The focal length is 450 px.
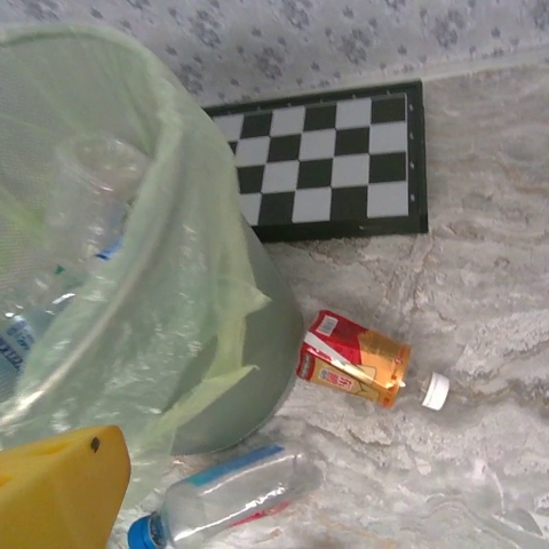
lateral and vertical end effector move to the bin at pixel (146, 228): left 0.080 metres, up 0.012 metres
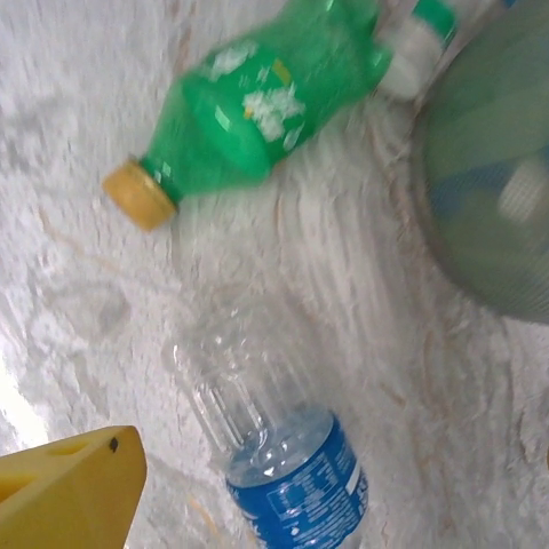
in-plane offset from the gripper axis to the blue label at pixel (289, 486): left 0.024 metres, down 0.098 metres
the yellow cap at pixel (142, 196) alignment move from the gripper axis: left 0.089 metres, up 0.019 metres
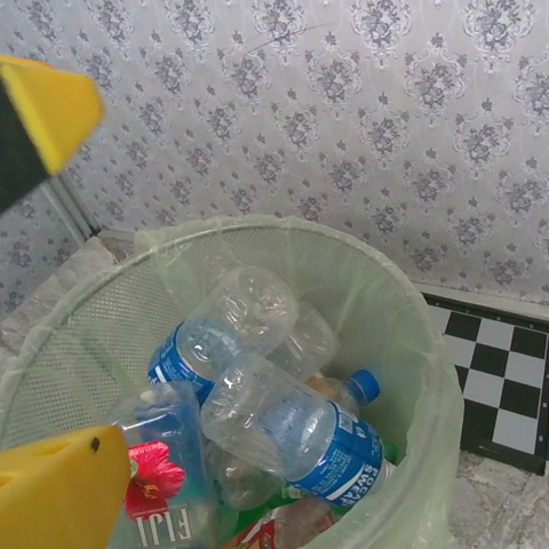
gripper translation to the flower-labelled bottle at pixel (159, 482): left 0.116 metres, down 0.165 metres, forward 0.128 metres
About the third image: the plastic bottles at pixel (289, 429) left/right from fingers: left 0.035 metres
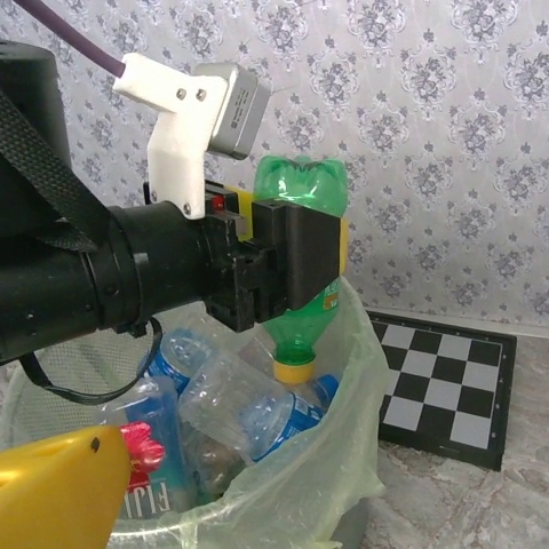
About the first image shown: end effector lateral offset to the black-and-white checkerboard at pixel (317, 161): left 0.027 metres
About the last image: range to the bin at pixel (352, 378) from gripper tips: 0.193 metres
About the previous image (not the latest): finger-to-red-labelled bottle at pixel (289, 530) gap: 0.240 metres
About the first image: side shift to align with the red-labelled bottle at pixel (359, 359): right 0.014 metres
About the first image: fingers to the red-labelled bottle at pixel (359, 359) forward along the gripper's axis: 0.238 metres
